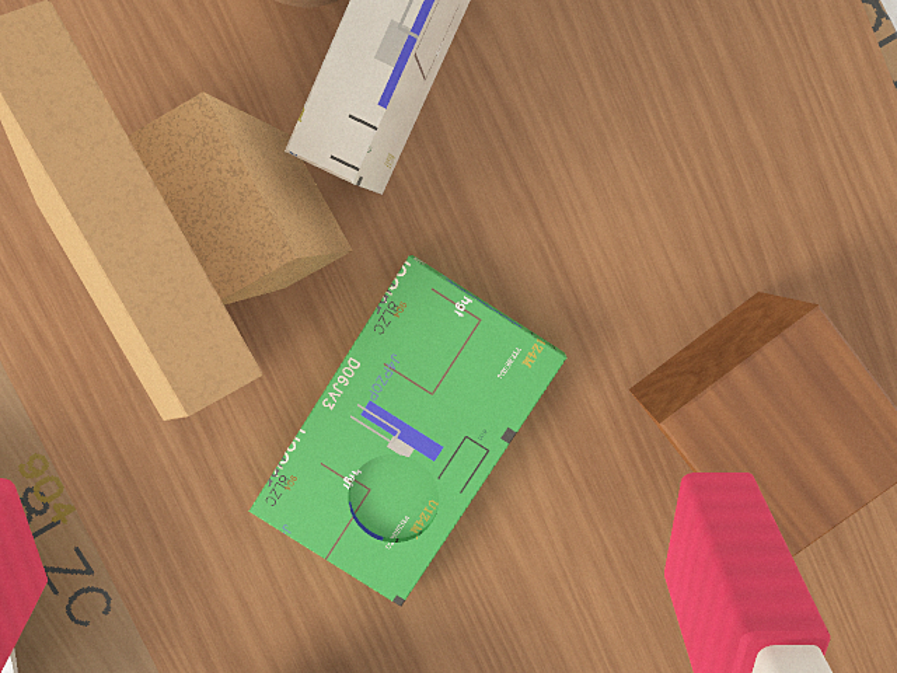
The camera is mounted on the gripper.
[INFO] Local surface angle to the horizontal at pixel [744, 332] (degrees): 90
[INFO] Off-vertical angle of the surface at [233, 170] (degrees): 90
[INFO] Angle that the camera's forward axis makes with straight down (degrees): 7
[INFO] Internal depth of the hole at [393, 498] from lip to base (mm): 5
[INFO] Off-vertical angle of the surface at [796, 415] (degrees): 90
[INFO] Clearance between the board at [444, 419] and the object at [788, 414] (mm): 30
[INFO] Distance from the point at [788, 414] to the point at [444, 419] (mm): 122
